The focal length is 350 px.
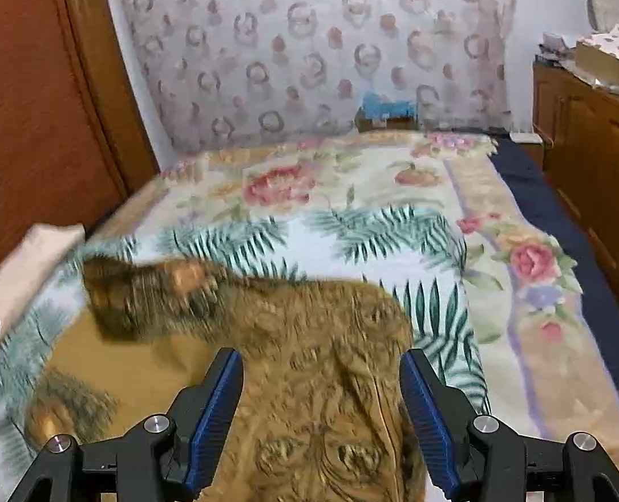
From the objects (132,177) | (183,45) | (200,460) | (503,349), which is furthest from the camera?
(183,45)

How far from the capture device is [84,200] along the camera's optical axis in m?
1.133

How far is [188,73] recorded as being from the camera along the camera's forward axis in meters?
1.921

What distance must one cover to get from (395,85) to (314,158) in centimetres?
86.9

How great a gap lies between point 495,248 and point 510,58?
149.3 centimetres

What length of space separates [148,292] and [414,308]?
0.708 feet

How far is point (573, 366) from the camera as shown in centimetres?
44.0

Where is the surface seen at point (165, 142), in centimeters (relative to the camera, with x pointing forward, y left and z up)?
(224.3, 99.2, 75.4)

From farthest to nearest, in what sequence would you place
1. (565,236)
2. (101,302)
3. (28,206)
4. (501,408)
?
(28,206), (565,236), (501,408), (101,302)

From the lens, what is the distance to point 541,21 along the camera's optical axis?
4.349 ft

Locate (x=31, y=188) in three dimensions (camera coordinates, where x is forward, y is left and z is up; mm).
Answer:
(887, 902, 214)

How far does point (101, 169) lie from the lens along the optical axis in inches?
47.99

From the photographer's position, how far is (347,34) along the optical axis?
5.426ft

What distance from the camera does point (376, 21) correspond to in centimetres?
158.0

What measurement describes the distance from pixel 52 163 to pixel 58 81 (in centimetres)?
31.5

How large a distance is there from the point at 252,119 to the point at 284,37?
21.33 inches

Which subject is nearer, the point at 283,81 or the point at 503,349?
the point at 503,349

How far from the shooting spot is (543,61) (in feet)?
4.569

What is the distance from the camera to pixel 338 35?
1665 mm

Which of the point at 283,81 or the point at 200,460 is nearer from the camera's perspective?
the point at 200,460

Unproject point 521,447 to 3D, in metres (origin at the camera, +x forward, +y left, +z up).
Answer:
(0.059, -0.046, -0.042)

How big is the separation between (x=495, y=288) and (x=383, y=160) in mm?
672

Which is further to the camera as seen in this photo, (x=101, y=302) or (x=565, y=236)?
(x=565, y=236)
